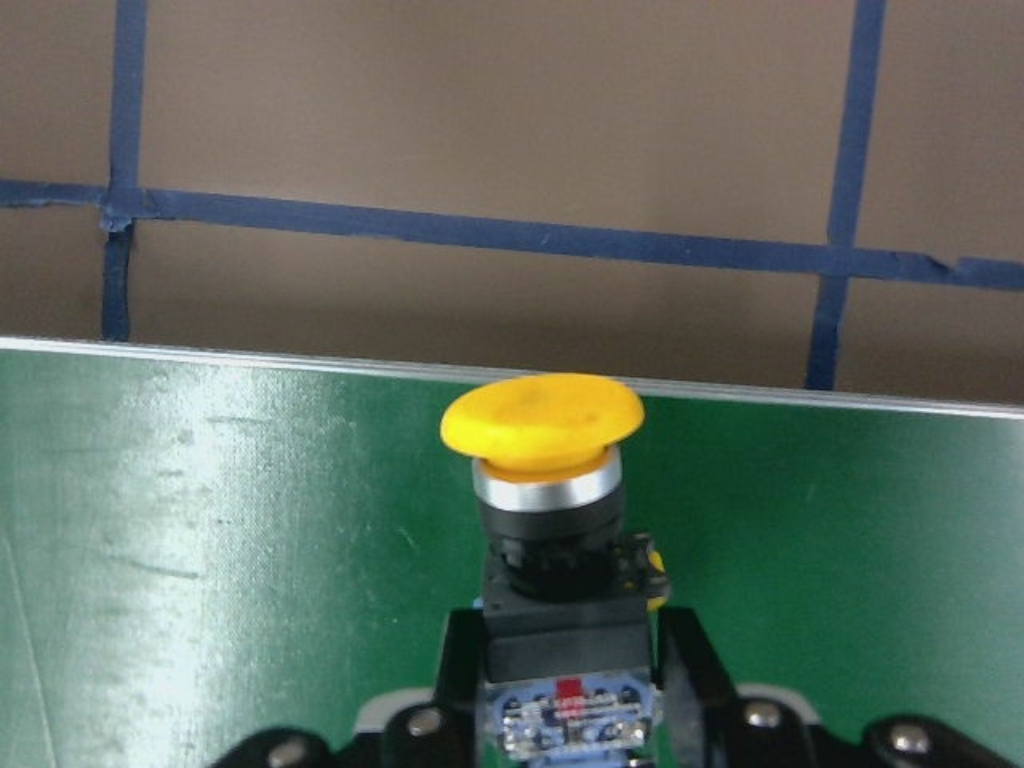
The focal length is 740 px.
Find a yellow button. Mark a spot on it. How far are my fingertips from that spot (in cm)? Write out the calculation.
Where the fingertips would meet: at (570, 652), depth ≈ 16.0 cm
Yellow button: at (549, 423), depth ≈ 14.2 cm
Ahead = object depth - fingertip depth = 14.2 - 16.0 = -1.8 cm
Right of the fingertips ≈ -0.5 cm
Down from the fingertips ≈ -5.0 cm
Total distance = √(ahead² + right² + down²) = √((-1.8)² + (-0.5)² + (-5.0)²) = 5.3 cm
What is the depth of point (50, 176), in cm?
25.0
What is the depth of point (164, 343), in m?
0.257
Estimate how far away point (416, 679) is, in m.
0.199
